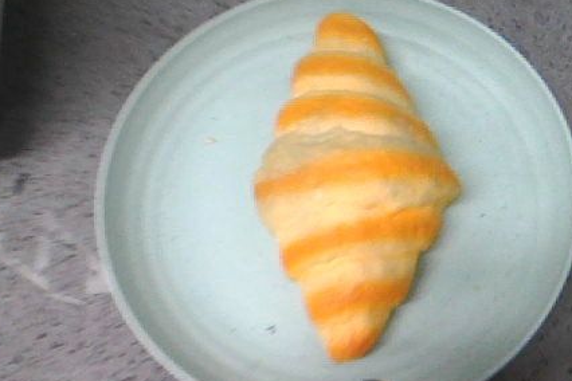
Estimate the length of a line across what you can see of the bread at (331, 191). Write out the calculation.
Physical size ≈ 7.8 cm
Edges: (268, 225), (433, 139)
Size in pixels = √((433 − 268)² + (225 − 139)²) = 186 px
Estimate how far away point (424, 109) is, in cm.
30.4
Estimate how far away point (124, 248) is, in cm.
28.6
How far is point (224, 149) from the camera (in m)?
0.309
